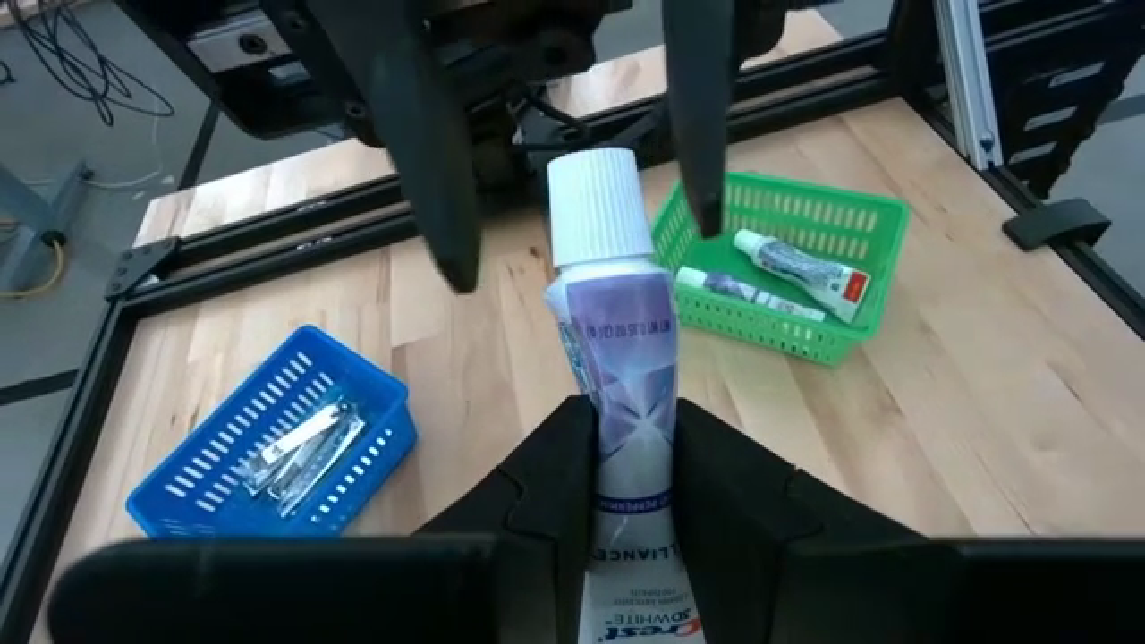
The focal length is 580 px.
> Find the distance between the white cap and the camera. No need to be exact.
Around 9 centimetres.
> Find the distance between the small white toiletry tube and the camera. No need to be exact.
The camera is 9 centimetres from the small white toiletry tube.
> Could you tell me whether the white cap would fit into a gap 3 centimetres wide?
yes
